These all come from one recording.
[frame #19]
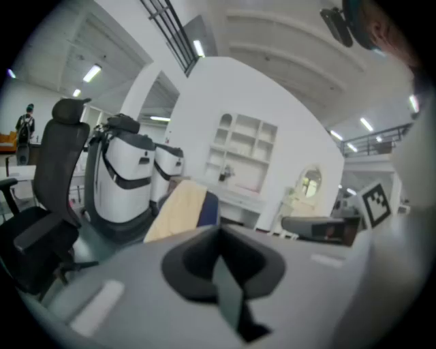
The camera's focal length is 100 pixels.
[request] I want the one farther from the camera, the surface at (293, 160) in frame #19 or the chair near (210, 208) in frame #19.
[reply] That would be the surface at (293, 160) in frame #19.
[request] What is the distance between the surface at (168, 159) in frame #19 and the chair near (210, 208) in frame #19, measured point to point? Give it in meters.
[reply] The distance is about 1.06 m.
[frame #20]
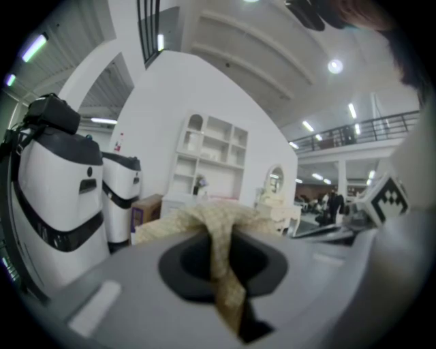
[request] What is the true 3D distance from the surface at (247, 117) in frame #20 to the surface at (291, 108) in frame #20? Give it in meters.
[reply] roughly 4.71 m
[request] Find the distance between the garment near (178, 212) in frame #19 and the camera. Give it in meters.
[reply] About 0.59 m from the camera.
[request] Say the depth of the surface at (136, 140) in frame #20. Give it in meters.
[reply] Approximately 1.17 m.
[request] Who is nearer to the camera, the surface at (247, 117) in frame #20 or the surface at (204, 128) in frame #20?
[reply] The surface at (204, 128) in frame #20, it seems.
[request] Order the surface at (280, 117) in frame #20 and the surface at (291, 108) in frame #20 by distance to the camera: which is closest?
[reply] Going with the surface at (291, 108) in frame #20.
